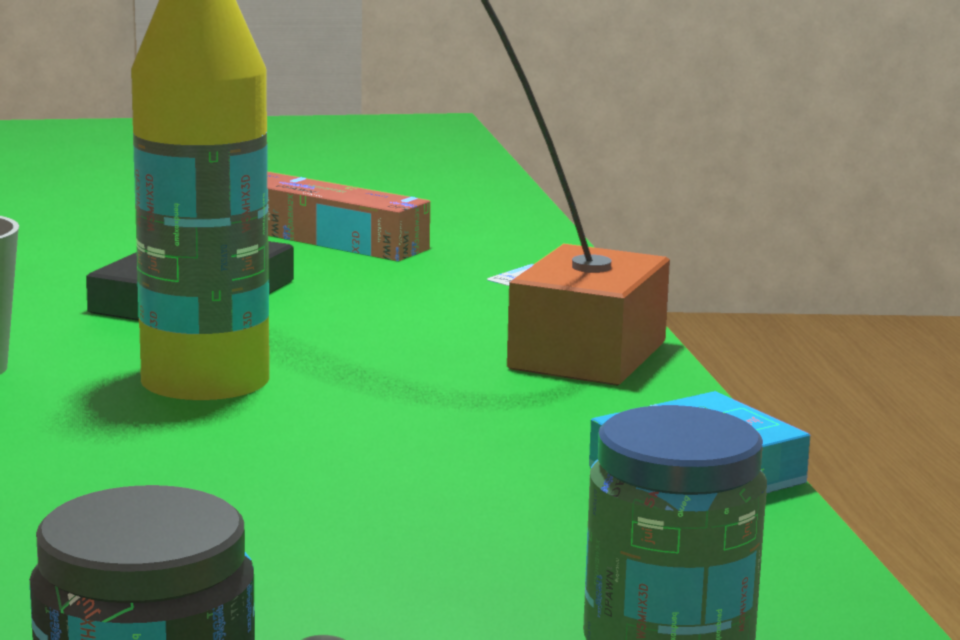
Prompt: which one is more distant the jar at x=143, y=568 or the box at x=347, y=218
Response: box

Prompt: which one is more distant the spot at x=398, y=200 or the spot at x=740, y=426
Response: spot at x=398, y=200

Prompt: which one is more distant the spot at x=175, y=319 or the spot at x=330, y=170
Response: spot at x=330, y=170

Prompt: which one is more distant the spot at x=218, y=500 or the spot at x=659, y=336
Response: spot at x=659, y=336

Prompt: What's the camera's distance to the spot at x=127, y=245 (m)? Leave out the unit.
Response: 1.42

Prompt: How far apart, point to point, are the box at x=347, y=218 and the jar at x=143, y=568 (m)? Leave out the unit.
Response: 0.77

